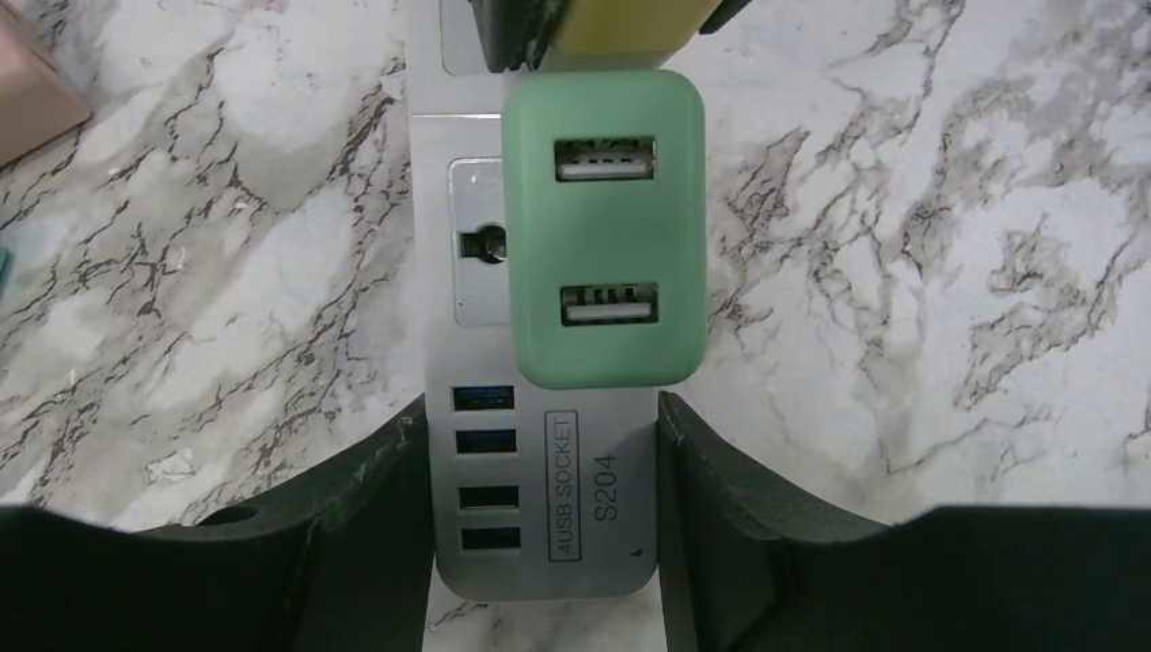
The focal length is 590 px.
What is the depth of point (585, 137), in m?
0.08
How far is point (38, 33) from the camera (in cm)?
16.5
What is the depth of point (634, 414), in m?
0.12
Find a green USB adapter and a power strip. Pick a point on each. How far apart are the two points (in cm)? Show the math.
Green USB adapter: at (606, 203), depth ≈ 8.2 cm
Power strip: at (540, 454), depth ≈ 12.3 cm
Difference in the image plane ≈ 4.5 cm
Depth difference = 12.3 - 8.2 = 4.1 cm
Straight-line distance = √(difference in the image plane² + depth difference²) = √(4.5² + 4.1²) = 6.1 cm
